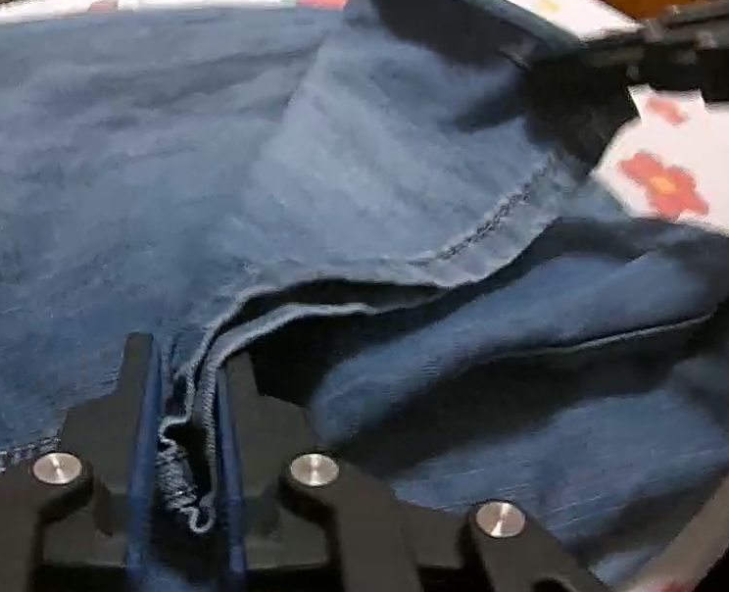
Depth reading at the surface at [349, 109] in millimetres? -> 218
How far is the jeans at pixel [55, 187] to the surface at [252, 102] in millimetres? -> 80
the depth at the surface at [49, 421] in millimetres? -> 123
